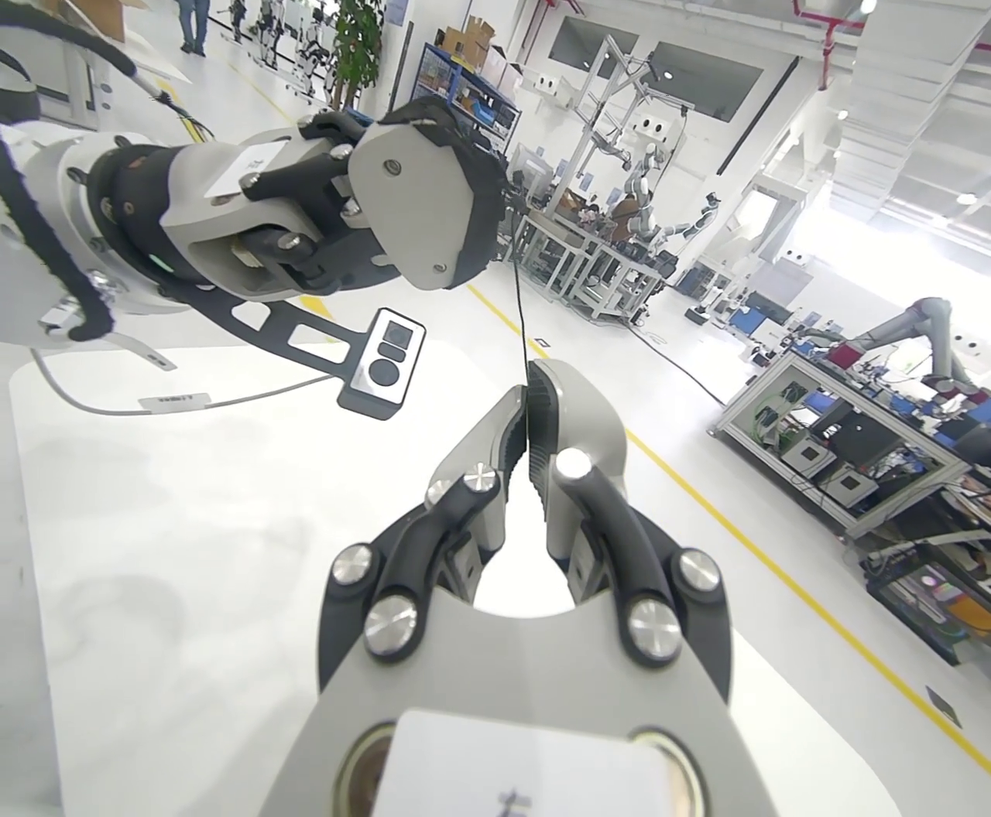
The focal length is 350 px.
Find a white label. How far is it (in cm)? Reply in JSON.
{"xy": [170, 404], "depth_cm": 20.4}
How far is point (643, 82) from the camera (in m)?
4.071
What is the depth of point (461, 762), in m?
0.044
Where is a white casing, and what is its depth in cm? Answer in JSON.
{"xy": [418, 211], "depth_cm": 12.4}
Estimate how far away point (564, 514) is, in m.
0.084
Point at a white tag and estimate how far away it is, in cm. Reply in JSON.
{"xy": [449, 764], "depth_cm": 4.4}
